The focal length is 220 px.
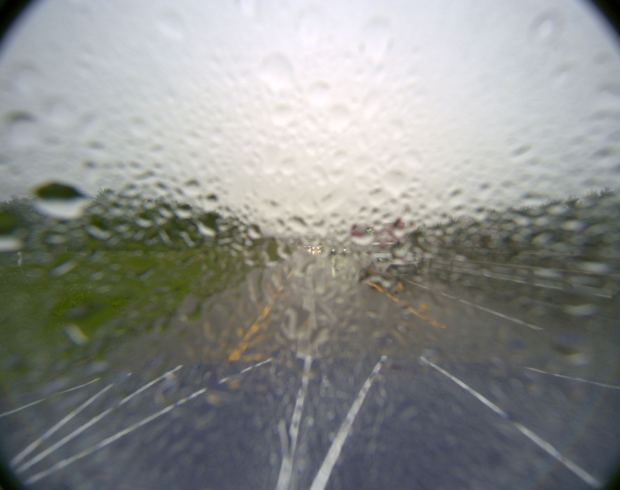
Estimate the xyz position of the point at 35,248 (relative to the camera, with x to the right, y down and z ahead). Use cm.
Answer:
(-5577, 28, 4407)

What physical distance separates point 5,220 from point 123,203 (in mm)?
22962

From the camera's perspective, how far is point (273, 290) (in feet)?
26.8

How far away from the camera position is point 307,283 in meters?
9.50

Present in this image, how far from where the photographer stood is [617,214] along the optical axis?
2699 centimetres

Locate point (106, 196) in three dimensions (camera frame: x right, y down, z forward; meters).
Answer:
(-43.04, -10.73, 45.80)

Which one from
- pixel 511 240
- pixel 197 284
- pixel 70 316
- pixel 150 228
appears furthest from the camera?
pixel 150 228

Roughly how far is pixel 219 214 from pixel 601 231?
81.9 metres

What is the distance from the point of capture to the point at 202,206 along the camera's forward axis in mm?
67046

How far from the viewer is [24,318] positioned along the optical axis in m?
5.35

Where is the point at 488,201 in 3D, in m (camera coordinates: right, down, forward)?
(13.57, -3.53, 16.68)

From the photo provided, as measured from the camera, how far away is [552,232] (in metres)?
34.3

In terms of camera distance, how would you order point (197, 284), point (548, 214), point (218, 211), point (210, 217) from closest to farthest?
point (197, 284) < point (548, 214) < point (210, 217) < point (218, 211)

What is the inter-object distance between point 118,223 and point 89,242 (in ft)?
20.0

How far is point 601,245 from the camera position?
27867 millimetres

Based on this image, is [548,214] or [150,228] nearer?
[548,214]

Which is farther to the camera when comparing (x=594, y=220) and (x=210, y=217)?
(x=210, y=217)

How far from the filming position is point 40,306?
20.3 feet

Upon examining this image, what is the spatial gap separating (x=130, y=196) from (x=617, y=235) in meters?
78.9

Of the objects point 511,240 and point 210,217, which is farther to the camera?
point 210,217

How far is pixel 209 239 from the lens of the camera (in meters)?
58.0

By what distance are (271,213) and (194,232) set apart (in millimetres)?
45938

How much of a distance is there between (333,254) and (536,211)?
40493mm
